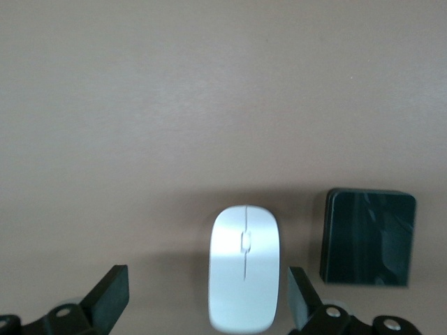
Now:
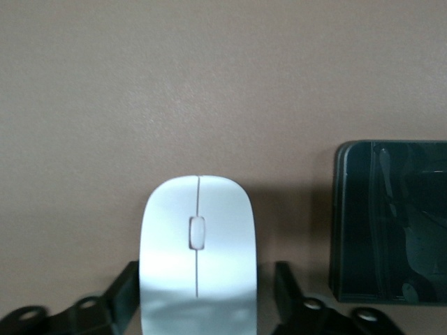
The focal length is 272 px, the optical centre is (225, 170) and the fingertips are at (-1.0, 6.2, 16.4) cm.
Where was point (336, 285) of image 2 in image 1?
[324, 273]
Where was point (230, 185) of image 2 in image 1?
[265, 213]
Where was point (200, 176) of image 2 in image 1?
[246, 207]
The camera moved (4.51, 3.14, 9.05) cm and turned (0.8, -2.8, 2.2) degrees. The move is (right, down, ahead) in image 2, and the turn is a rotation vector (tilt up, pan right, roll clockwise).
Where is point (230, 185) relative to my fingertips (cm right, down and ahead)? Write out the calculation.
Match in image 1: (265, 213)
Lens distortion: small
Without the rotation = (265, 213) rotated by (-0.8, 2.8, -2.2) degrees = (281, 215)
Disparity in x = 281 - 230 = 51 px
Pixels from centre = 281 - 225 = 56 px
Depth = (focal length * move right - pixels from centre * move ahead) / disparity = (272 * 4.51 - 56 * 9.05) / 51 = (1226.72 - 506.8) / 51 = 719.92 / 51 = 14.1 cm
Right of the camera = (x - centre x) * depth / focal length = (230 - 225) * 14.1 / 272 = 0.3 cm
Down from the camera = (y - centre y) * depth / focal length = (185 - 170) * 14.1 / 272 = 0.8 cm
From the fingertips = (right, down, depth) - fingertips = (0.3, 0.8, 14.1) - (-1.0, 6.2, 16.4) = (1.3, -5.4, -2.3) cm
If I closed now, would that point be between the fingertips? no
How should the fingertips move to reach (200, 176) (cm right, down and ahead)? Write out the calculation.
Match in image 1: (246, 207)
Lens distortion: small
Without the rotation = (246, 207) rotated by (-0.8, 2.8, -2.2) degrees = (261, 210)
Disparity in x = 261 - 200 = 61 px
Pixels from centre = 261 - 225 = 36 px
Depth = (focal length * move right - pixels from centre * move ahead) / disparity = (272 * 4.51 - 36 * 9.05) / 61 = (1226.72 - 325.8) / 61 = 900.92 / 61 = 14.8 cm
Right of the camera = (x - centre x) * depth / focal length = (200 - 225) * 14.8 / 272 = -1.4 cm
Down from the camera = (y - centre y) * depth / focal length = (176 - 170) * 14.8 / 272 = 0.3 cm
From the fingertips = (right, down, depth) - fingertips = (-1.4, 0.3, 14.8) - (-1.0, 6.2, 16.4) = (-0.4, -5.9, -1.6) cm
If I closed now, would that point be between the fingertips? no
